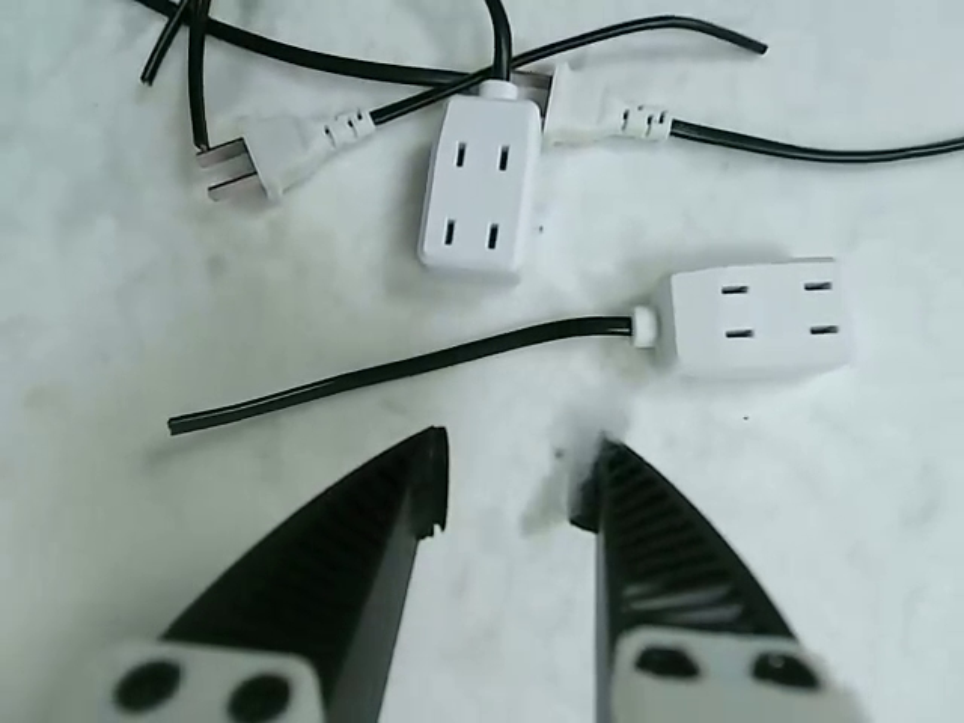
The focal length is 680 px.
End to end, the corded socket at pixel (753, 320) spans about 0.053 m.
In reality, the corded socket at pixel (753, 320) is 0.029 m wide.
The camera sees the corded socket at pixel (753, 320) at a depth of 0.176 m.
